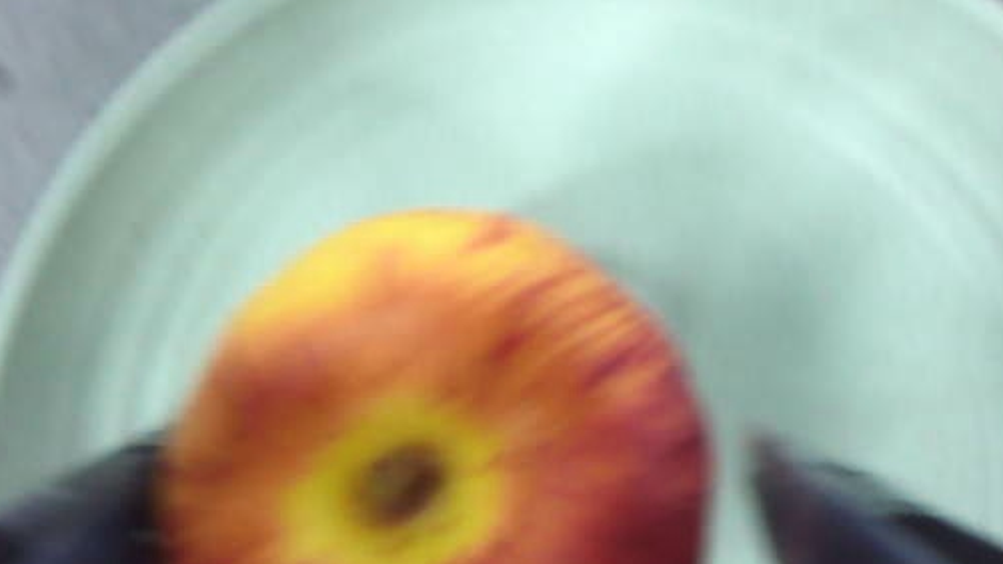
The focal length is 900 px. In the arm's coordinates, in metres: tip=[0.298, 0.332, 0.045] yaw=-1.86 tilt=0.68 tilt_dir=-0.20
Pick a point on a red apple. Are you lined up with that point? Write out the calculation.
Red apple: at (435, 471)
Where the gripper would land if it went straight down: (471, 441)
Error right in the picture ≈ -0.002 m
Error up in the picture ≈ -0.007 m
Picture right, in the arm's axes = (cos(yaw), sin(yaw)) = (cos(-1.86), sin(-1.86)) = (-0.285, -0.958)
Picture up, in the arm's axes = (-sin(yaw), cos(yaw)) = (0.958, -0.285)
Move = error right × picture right + error up × picture up = -0.002 × (-0.285, -0.958) + (-0.007) × (0.958, -0.285) = (-0.006, 0.004) m
Target = tip + move = (0.298, 0.332) + (-0.006, 0.004) = (0.292, 0.336) m
Distance to move = √((-0.006)² + 0.004²) = 0.007 m
Lined up (within 0.02 m)? 0.007 < 0.02, so yes
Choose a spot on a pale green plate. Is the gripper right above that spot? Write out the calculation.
Pale green plate: at (777, 149)
Where the gripper would land if it went straight down: (471, 441)
Error right in the picture ≈ 0.055 m
Error up in the picture ≈ 0.057 m
Picture right, in the arm's axes = (cos(yaw), sin(yaw)) = (cos(-1.86), sin(-1.86)) = (-0.285, -0.958)
Picture up, in the arm's axes = (-sin(yaw), cos(yaw)) = (0.958, -0.285)
Move = error right × picture right + error up × picture up = 0.055 × (-0.285, -0.958) + 0.057 × (0.958, -0.285) = (0.039, -0.069) m
Target = tip + move = (0.298, 0.332) + (0.039, -0.069) = (0.337, 0.263) m
Distance to move = √(0.039² + (-0.069)²) = 0.079 m
Lined up (within 0.02 m)? 0.079 ≥ 0.02, so no
